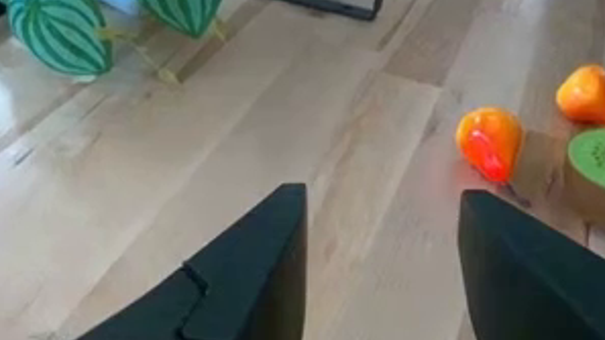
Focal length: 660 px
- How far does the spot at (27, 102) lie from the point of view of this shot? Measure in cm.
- Roughly 35.0 cm.
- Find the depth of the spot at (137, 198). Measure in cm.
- 30.0 cm from the camera.
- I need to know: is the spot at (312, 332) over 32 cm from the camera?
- no
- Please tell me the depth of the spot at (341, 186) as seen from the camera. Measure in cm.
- Roughly 31.3 cm from the viewpoint.
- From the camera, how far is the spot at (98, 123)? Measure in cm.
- The camera is 34.1 cm from the spot at (98, 123).
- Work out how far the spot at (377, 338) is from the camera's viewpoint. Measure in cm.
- Roughly 24.9 cm.
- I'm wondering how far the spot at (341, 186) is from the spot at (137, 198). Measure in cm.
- Around 9.3 cm.
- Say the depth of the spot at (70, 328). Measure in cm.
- 24.6 cm, roughly.
